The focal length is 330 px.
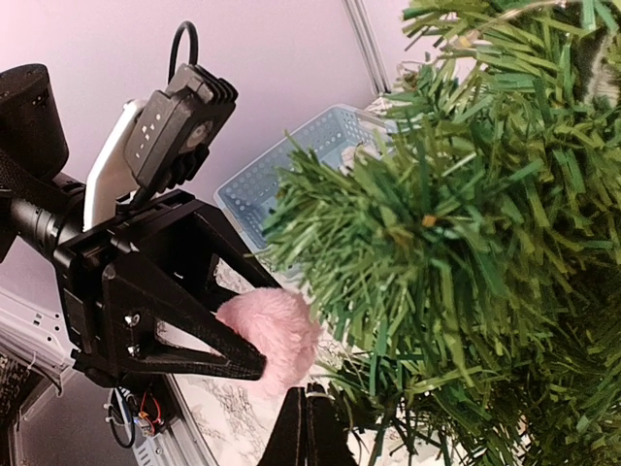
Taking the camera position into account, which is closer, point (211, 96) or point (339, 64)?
point (211, 96)

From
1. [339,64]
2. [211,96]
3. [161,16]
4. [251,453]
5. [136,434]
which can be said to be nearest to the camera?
[211,96]

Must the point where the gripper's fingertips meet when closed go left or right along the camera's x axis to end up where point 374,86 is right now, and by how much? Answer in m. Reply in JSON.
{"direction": "right", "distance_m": 0.175}

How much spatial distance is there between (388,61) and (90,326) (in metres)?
0.773

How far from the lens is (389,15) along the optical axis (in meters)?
0.581

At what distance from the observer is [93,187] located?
5.28 inches

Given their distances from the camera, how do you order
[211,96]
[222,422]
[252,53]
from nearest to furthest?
[211,96], [222,422], [252,53]

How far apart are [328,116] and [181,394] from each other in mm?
547

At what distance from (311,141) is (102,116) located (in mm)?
386

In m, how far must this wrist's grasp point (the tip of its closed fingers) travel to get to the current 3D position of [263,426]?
0.329

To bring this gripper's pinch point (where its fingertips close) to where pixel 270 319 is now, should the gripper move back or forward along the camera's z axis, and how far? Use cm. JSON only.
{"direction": "forward", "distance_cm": 4.6}

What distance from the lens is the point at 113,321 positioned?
5.10 inches

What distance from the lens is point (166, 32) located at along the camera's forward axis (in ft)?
1.527

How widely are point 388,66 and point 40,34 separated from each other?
0.713m

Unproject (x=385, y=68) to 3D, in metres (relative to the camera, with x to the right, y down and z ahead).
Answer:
(0.198, -0.386, 0.718)

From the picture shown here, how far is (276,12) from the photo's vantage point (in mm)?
556

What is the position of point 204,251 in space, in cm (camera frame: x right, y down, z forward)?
(-5.7, 1.2, 18.8)

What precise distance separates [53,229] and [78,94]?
0.415 meters

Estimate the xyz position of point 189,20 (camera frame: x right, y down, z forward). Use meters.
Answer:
(-0.195, -0.363, 0.479)

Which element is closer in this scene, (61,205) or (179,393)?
(61,205)

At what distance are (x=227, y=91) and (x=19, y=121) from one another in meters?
0.110

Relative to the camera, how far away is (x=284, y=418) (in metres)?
0.073

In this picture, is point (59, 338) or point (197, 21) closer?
point (59, 338)

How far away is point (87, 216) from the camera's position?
140 mm

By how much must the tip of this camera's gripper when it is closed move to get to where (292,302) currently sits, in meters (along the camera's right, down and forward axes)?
(-0.005, -0.021, 0.049)

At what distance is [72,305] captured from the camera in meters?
0.129

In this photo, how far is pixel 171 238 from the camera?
0.552 feet
